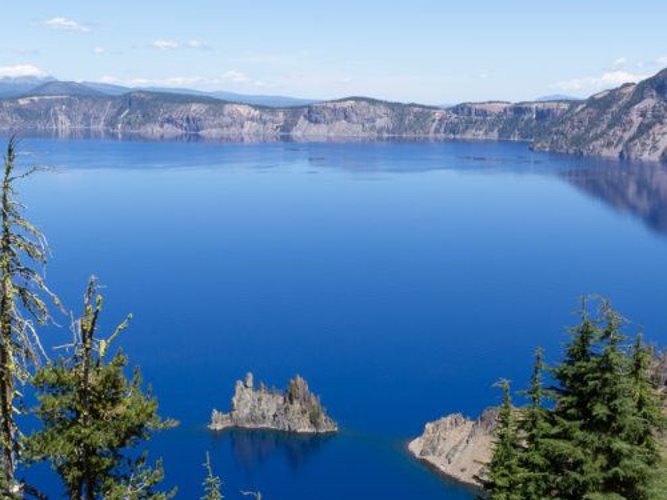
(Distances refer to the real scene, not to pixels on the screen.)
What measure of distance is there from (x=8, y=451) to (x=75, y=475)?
7.93 feet

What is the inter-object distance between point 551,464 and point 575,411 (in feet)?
5.87

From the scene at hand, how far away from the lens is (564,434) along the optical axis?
23205mm

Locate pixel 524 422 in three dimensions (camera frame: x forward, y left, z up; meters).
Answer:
(23.40, -5.89, -5.31)

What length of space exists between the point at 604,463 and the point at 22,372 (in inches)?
747

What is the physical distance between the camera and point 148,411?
28.1 m

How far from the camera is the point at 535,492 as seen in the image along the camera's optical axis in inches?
871

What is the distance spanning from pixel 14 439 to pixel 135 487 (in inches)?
180

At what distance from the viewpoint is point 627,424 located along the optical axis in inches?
902

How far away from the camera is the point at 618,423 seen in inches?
902

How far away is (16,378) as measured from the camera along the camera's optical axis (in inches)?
1026

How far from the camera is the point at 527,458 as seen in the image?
74.3ft

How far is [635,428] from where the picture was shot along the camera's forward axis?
75.8 ft

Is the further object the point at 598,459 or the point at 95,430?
the point at 95,430

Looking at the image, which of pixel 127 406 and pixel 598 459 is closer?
pixel 598 459

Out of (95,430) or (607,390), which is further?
(95,430)

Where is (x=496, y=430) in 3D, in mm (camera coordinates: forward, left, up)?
(22668, -4873, -5375)

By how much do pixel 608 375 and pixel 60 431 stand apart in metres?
18.6

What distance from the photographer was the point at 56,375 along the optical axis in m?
27.3

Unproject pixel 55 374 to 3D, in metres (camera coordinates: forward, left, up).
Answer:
(27.37, 9.86, -4.43)

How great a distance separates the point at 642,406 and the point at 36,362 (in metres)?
20.2
